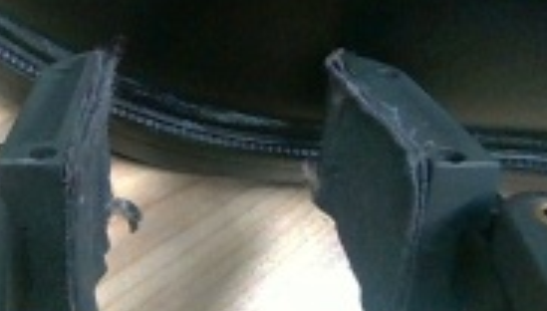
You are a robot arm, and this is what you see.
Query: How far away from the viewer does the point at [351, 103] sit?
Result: Roughly 0.094 m.
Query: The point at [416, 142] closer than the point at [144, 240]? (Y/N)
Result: Y.
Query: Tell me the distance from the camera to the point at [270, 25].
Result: Roughly 0.103 m.
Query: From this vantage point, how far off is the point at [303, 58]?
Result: Roughly 0.107 m.
